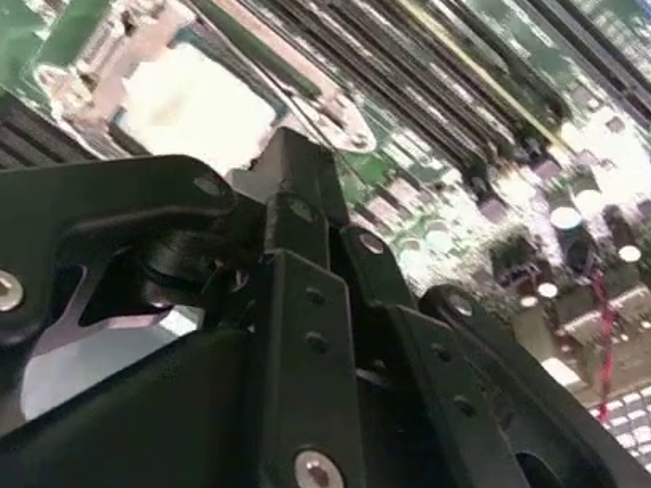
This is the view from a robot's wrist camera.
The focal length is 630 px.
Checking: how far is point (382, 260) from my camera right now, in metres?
0.125 m
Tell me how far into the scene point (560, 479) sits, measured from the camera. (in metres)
0.100 m
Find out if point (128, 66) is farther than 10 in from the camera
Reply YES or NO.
NO
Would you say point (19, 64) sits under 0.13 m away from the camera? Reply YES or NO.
NO
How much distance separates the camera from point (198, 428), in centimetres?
7.1 cm
